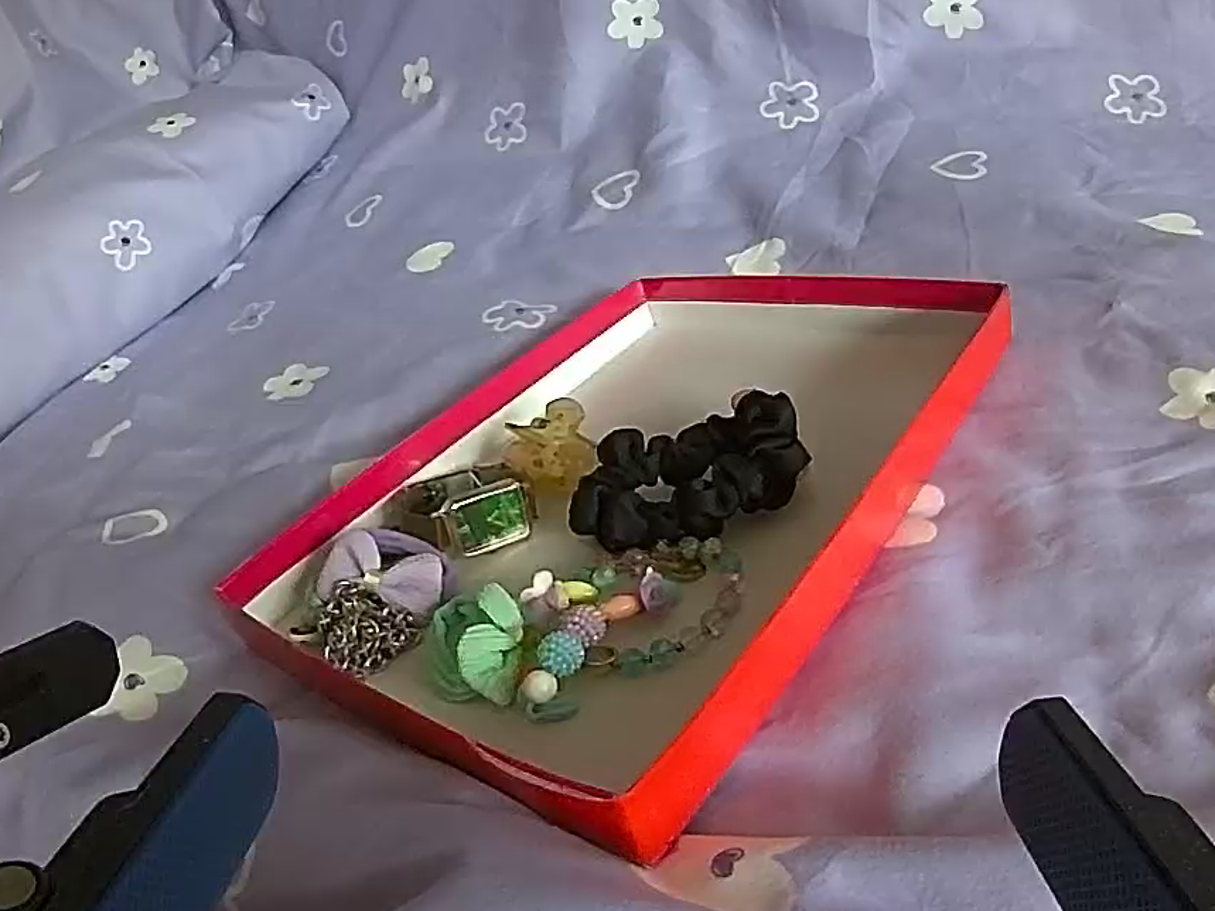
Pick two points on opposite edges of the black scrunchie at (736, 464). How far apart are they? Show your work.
Physical span ≈ 8.4 cm
Edge pixels: (571, 509), (800, 443)
Span in the image = √((800 − 571)² + (509 − 443)²) = 238 px
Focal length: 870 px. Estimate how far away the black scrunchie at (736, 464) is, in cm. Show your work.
Depth = focal length × physical span / span in the image = 870 × 8.4 / 238 = 30.7 cm
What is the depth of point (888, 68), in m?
0.55
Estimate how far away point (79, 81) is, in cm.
73.8
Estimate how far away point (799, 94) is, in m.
0.58
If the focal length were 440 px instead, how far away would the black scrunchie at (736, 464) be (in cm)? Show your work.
Depth = focal length × physical span / span in the image = 440 × 8.4 / 238 = 15.5 cm
